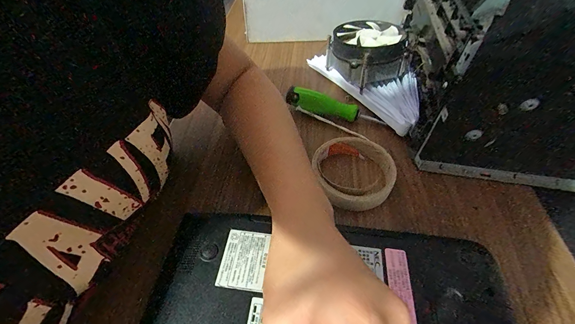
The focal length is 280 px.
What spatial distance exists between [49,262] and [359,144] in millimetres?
288

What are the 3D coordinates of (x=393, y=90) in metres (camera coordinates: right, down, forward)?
(0.147, -0.098, 0.384)

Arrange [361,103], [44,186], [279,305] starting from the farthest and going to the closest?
1. [361,103]
2. [44,186]
3. [279,305]

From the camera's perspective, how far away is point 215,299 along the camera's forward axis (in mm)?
200

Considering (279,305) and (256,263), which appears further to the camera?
(256,263)

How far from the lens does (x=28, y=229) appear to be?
0.482ft

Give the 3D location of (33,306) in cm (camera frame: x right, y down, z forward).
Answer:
(-13.3, 7.6, 14.5)

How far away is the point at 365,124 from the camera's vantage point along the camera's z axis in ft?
1.192

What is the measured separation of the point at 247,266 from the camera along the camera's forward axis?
21.3 centimetres

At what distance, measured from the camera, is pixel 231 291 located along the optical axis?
0.663 ft

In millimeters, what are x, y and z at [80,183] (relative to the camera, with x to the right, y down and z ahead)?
(-125, 13, 168)

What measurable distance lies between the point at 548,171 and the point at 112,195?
0.413 metres

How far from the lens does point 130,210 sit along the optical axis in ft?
0.643

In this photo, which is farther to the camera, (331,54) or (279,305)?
(331,54)

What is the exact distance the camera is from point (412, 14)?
43.9 cm

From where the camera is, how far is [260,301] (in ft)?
0.646

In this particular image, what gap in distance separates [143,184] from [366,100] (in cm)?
29.2

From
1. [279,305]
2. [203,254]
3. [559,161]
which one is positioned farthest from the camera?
[559,161]

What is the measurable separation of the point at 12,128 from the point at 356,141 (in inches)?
13.22

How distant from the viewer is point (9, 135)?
0.247m

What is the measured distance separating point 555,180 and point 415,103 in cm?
16.8

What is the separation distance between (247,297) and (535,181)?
12.96 inches
